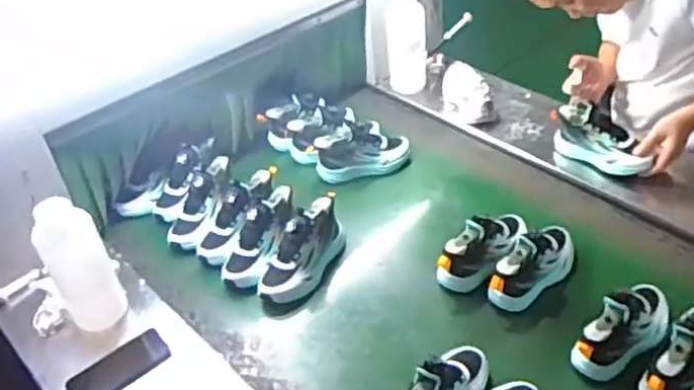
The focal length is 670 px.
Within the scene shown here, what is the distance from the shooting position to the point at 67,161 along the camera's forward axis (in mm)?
1284

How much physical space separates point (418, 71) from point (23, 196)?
952 mm

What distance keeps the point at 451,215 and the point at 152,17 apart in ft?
2.434

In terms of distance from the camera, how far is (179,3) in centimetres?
132.0

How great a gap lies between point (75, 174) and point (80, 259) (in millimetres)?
241

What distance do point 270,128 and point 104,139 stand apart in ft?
1.250

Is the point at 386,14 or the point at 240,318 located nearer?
the point at 240,318

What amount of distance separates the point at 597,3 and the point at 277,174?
0.765 m

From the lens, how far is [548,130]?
59.55 inches

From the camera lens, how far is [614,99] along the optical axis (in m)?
1.634

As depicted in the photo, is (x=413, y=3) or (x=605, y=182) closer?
(x=605, y=182)

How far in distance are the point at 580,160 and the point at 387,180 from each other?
1.395 ft

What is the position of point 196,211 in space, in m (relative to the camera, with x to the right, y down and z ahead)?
(-0.307, 0.033, 1.383)

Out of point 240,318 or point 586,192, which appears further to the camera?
point 586,192

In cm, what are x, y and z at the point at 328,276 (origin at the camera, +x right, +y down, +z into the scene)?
(-3.5, 15.6, 129.0)

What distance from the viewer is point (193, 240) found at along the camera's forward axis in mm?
1341

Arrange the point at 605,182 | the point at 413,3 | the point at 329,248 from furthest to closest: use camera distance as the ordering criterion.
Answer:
the point at 413,3 > the point at 605,182 > the point at 329,248

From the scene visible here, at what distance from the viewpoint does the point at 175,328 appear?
1.198 meters

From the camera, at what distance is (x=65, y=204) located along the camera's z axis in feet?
3.507

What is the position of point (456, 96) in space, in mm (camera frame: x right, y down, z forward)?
(273, -244, 1643)

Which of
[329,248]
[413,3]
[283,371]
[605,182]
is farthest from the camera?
[413,3]

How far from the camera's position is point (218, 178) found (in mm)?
1405

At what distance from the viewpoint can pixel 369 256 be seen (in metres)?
1.427
